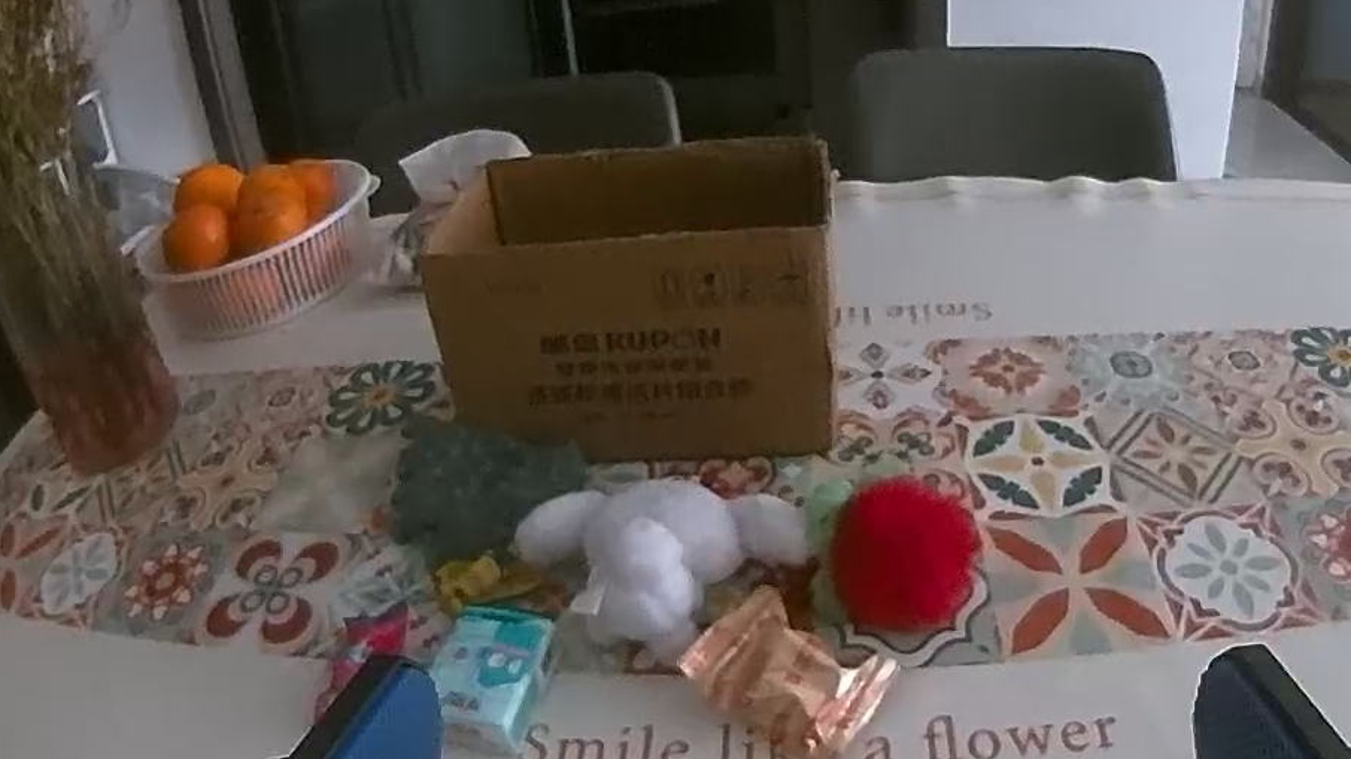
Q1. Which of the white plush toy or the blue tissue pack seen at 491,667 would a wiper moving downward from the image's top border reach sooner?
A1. the white plush toy

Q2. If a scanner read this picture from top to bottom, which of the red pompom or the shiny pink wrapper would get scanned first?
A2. the red pompom

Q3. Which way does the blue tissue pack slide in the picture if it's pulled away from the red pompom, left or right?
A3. left

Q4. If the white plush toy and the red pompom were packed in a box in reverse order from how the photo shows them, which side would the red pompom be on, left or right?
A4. left

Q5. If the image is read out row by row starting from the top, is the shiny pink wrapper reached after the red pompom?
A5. yes

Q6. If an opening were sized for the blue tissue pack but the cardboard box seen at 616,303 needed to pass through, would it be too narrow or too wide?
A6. too narrow

